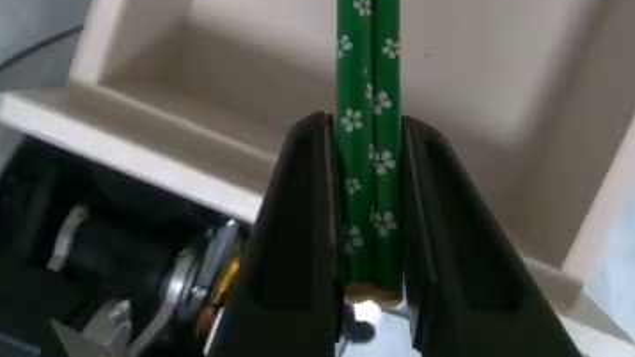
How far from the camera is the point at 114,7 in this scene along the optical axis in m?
0.382

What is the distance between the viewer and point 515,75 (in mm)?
509

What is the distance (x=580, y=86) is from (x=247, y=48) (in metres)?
0.288

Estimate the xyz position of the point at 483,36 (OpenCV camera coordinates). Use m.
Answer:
(0.145, -0.125, 0.504)

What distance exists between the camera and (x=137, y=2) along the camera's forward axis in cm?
40.0

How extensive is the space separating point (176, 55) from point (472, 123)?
0.271 m

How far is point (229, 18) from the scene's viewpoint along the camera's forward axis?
1.688ft

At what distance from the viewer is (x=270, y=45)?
1.703 ft

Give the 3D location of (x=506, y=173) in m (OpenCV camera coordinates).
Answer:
(0.171, -0.005, 0.526)

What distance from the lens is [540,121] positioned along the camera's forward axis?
1.678ft

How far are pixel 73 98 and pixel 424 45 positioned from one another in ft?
0.978

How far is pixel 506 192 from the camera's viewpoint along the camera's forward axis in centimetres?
52.5

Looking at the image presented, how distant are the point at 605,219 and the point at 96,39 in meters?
0.357

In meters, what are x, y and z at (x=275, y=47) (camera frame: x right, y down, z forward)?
(-0.038, -0.118, 0.517)

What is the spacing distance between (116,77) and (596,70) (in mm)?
369

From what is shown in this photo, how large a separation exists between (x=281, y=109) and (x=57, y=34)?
55.1 cm

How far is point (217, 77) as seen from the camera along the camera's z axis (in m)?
0.523

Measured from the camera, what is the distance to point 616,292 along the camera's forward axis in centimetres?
91.5
